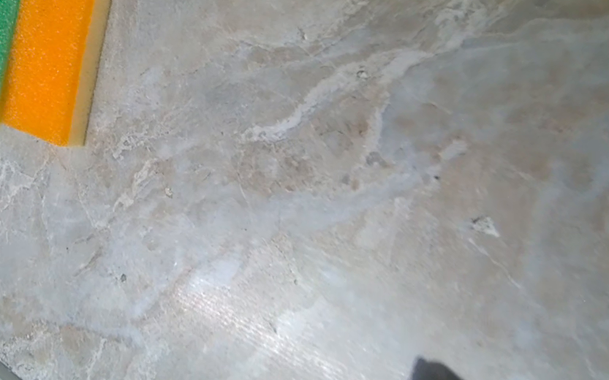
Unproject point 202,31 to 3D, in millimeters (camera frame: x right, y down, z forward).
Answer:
(-57, -82, 261)

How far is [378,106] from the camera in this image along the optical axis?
0.231 m

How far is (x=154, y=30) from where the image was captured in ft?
0.896

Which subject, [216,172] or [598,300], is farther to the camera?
[216,172]

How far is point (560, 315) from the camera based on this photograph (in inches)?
8.44

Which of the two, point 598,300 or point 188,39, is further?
point 188,39

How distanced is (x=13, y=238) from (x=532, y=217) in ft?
1.026

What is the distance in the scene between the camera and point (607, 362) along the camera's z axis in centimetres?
21.1

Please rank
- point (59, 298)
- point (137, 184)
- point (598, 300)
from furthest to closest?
point (59, 298), point (137, 184), point (598, 300)

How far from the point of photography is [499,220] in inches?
8.62

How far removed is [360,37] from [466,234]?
89 mm

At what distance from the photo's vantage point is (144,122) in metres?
0.279

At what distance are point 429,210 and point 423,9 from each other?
0.263 ft

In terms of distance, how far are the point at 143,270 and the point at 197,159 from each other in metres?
0.071

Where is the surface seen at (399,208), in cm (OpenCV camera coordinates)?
(3.7, 0.6, 23.1)

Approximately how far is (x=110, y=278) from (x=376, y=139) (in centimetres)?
17.7

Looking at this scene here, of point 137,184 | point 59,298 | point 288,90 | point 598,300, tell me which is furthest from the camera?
point 59,298

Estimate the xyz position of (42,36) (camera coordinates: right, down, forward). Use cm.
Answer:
(-17.0, -9.2, 28.3)

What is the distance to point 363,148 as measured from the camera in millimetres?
235

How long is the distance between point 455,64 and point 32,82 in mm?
247

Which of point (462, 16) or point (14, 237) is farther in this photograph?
point (14, 237)

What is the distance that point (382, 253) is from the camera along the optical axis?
0.771 ft

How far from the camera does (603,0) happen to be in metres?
0.202
